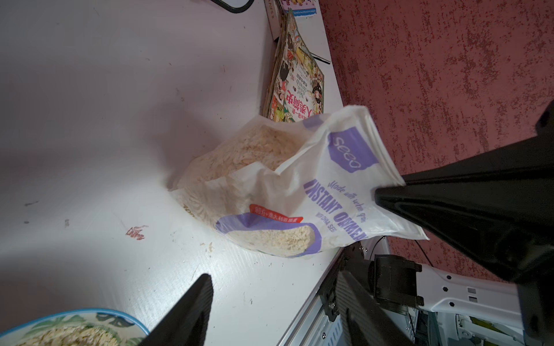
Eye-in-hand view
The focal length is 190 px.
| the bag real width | 101 mm |
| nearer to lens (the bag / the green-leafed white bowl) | The bag |
